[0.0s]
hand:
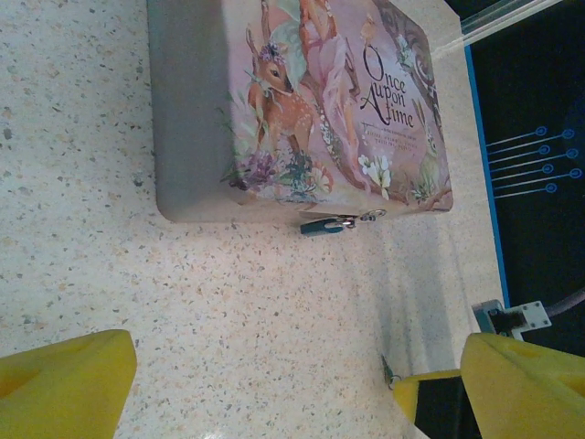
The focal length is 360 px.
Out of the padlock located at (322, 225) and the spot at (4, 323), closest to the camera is the spot at (4, 323).
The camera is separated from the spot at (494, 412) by 3.1 in.
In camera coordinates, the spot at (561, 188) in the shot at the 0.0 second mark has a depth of 25.2 in.
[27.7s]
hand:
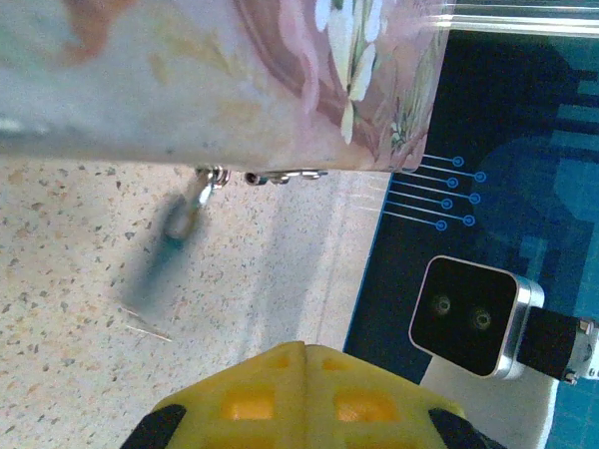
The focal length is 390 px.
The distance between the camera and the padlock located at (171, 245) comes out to 6.7 in.
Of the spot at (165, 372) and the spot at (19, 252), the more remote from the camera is the spot at (165, 372).
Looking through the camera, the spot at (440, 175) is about 25.5 in away.
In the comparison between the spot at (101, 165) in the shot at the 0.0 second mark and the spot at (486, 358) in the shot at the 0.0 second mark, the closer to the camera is the spot at (486, 358) in the shot at the 0.0 second mark.
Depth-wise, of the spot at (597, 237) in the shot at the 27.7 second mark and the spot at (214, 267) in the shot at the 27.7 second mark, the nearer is the spot at (214, 267) in the shot at the 27.7 second mark.
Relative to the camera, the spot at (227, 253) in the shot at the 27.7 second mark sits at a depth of 8.5 in.
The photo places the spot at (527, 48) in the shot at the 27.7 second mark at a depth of 24.8 in.
